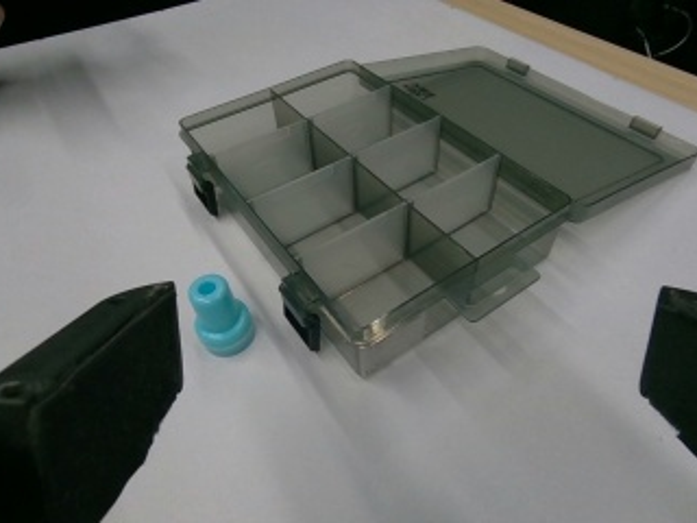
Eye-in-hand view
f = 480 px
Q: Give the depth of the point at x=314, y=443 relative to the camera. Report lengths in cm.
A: I'd estimate 19.6 centimeters.
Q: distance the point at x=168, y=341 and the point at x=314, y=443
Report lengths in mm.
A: The distance is about 129 millimeters.
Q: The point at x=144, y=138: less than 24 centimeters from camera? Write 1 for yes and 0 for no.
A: 0
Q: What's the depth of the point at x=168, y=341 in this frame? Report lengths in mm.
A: Depth: 84 millimeters.
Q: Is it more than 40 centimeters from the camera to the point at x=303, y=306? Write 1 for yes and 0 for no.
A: 0
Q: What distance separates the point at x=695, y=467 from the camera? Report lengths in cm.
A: It's about 17.9 centimeters away.
